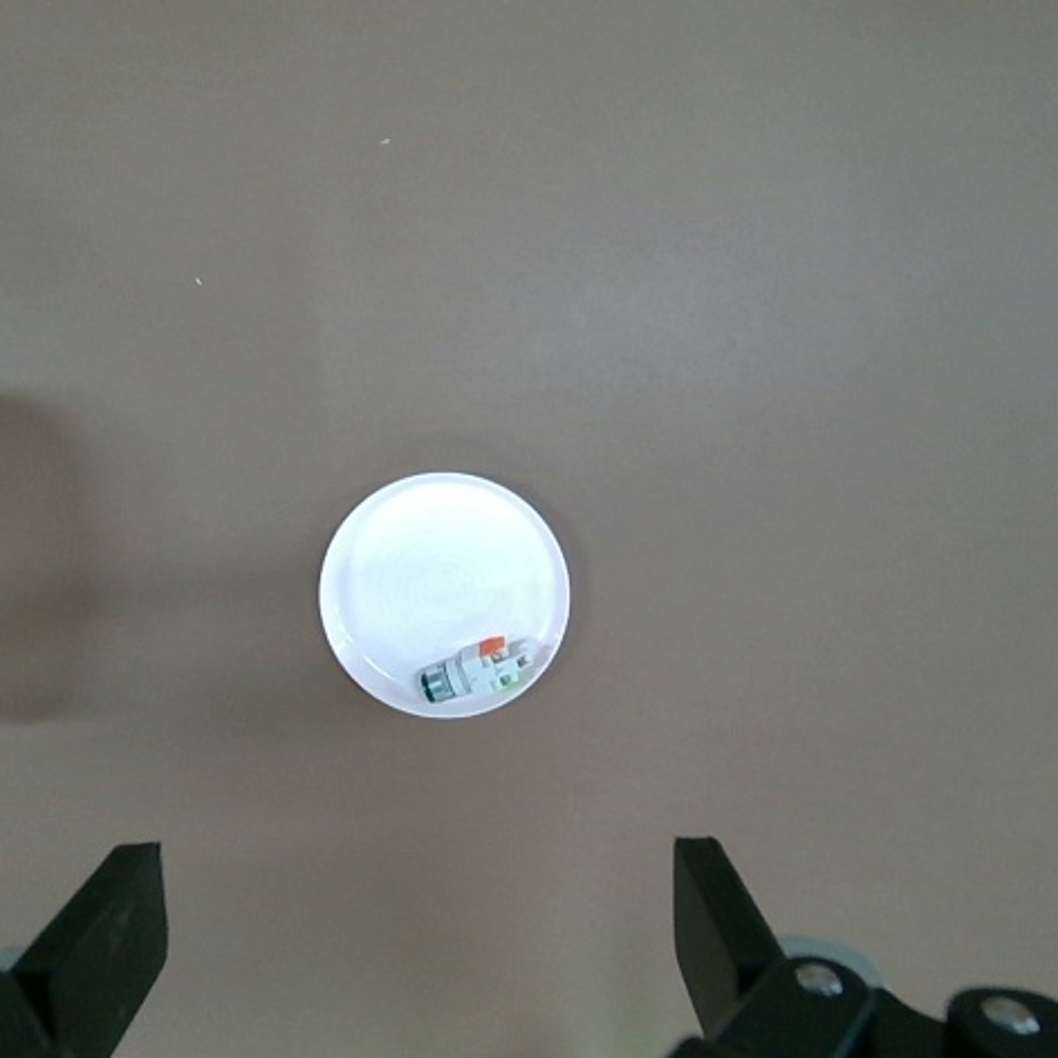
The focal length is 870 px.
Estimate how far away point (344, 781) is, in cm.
68.1
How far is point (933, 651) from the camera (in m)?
0.657
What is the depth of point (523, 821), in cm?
68.2
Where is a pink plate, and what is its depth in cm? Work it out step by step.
Location: (427, 574)
Opposite edges: (319, 596), (570, 596)
Apparent span = 570 - 319 = 251 px
Real span ~ 18.6 cm
Distance from the camera = focal length * real span / apparent span = 870 * 18.6 / 251 = 64.5 cm
